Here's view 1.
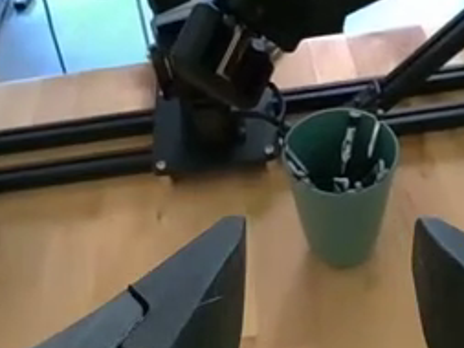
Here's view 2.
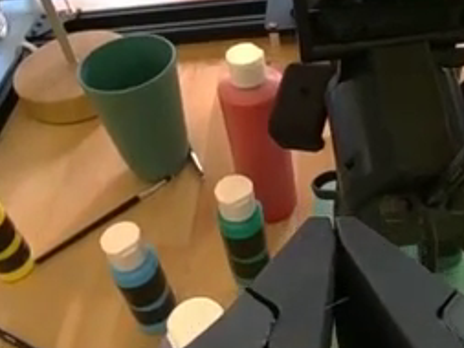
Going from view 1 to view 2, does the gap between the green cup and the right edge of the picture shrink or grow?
Grow.

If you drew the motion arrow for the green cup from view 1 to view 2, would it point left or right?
Left.

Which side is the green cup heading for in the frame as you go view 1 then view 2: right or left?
Left.

